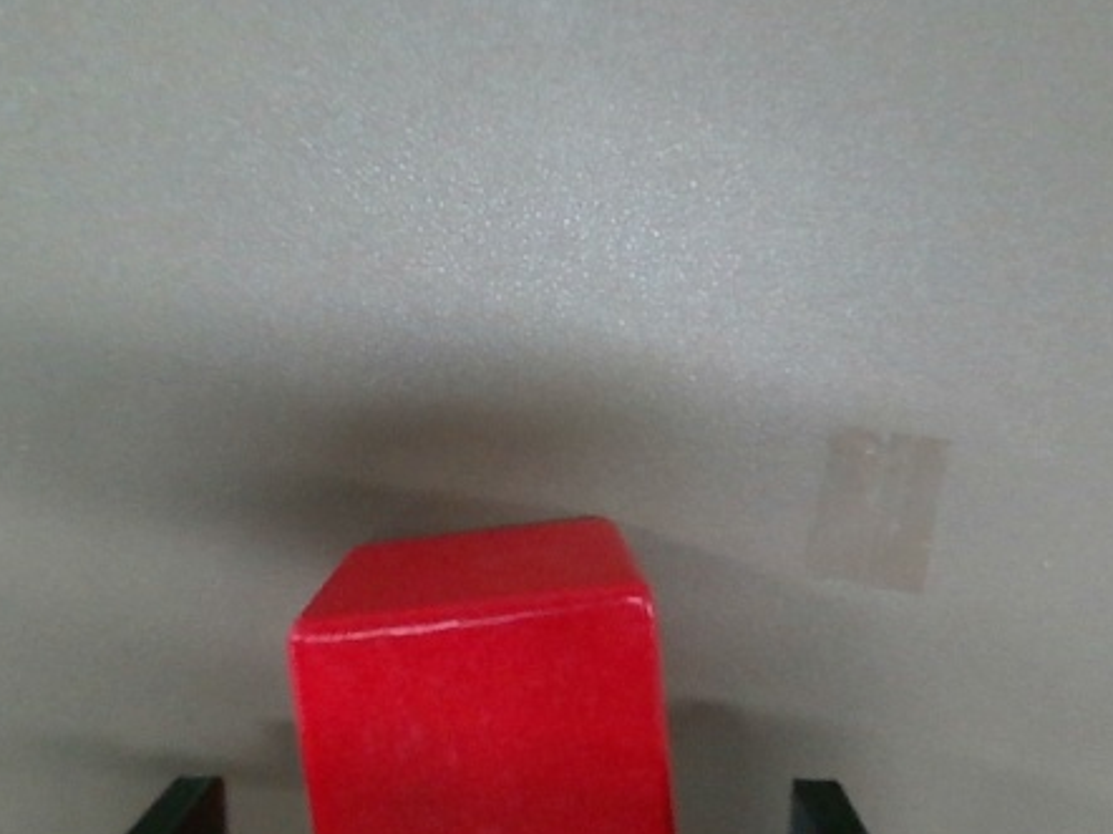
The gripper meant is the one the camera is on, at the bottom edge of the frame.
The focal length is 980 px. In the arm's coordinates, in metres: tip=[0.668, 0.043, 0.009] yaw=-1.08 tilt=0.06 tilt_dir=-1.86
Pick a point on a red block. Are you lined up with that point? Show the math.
Red block: pixel (484, 739)
Where the gripper would land: (510, 803)
Offset right in the picture ≈ -0.003 m
Offset up in the picture ≈ 0.026 m
Picture right, in the arm's axes = (cos(yaw), sin(yaw)) = (cos(-1.08), sin(-1.08)) = (0.471, -0.882)
Picture up, in the arm's axes = (-sin(yaw), cos(yaw)) = (0.882, 0.471)
Move = offset right * picture right + offset up * picture up = -0.003 * (0.471, -0.882) + 0.026 * (0.882, 0.471) = (0.022, 0.015) m
Goal = tip + move = (0.668, 0.043) + (0.022, 0.015) = (0.690, 0.058) m
Length of the move = sqrt(0.022^2 + 0.015^2) = 0.027 m
Lined up (within 0.02 m)? 0.027 >= 0.02, so no
